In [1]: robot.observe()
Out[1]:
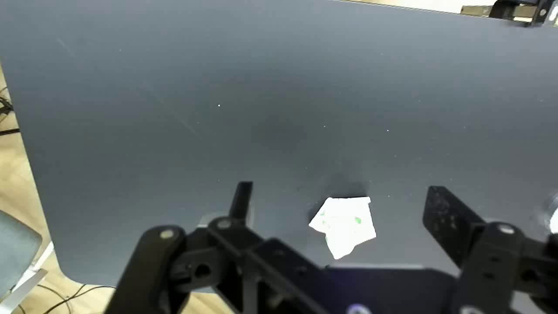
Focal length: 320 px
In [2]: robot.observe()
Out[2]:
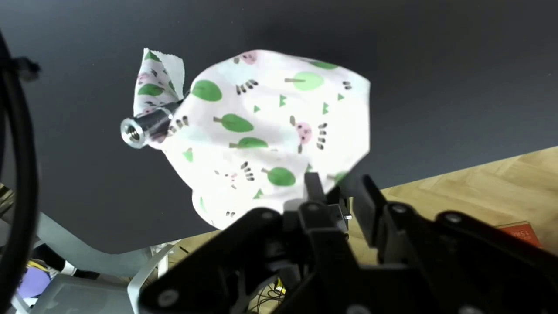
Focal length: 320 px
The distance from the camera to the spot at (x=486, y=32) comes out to 32.3 centimeters.
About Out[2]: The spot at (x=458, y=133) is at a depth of 40.2 centimeters.
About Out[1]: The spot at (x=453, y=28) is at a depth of 53.0 centimeters.
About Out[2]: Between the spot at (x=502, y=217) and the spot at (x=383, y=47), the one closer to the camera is the spot at (x=383, y=47).
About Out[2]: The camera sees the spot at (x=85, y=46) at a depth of 39.2 centimeters.
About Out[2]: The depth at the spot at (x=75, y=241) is 132.9 centimeters.
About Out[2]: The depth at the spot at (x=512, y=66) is 34.1 centimeters.
